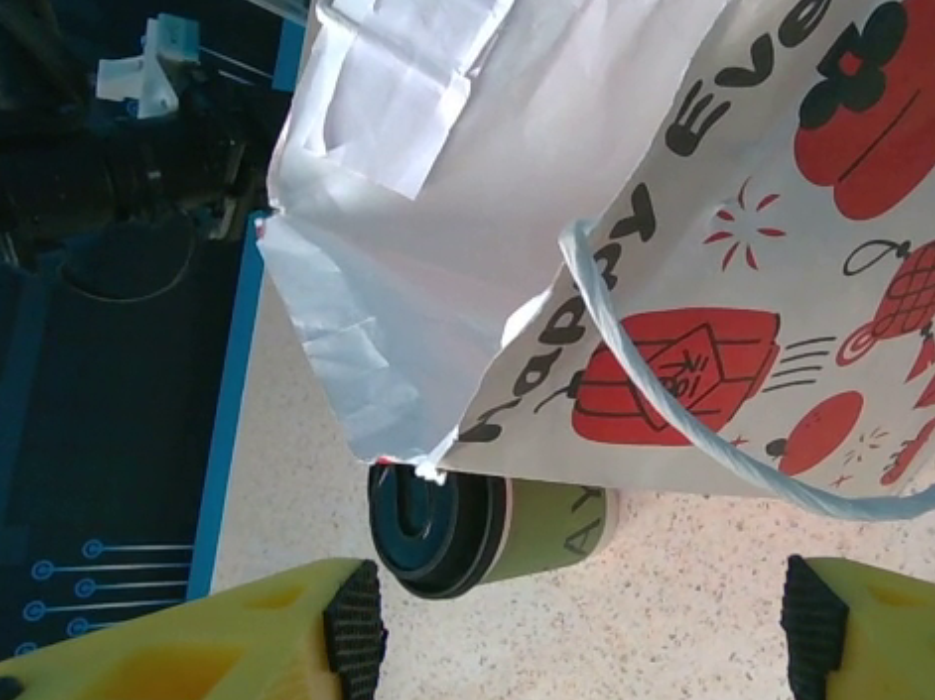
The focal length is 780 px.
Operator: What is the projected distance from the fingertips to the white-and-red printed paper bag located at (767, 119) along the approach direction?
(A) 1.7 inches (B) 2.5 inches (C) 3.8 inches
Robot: (C)
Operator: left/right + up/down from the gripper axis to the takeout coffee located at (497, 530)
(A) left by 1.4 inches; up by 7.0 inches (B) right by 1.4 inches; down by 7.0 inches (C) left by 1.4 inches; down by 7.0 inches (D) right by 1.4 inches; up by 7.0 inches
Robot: (C)
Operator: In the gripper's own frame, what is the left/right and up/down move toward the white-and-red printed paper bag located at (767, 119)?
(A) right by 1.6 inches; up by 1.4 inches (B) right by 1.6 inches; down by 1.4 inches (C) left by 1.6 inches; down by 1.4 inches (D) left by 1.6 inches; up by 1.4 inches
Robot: (A)
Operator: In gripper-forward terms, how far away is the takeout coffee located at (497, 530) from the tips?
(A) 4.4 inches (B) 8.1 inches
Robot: (B)
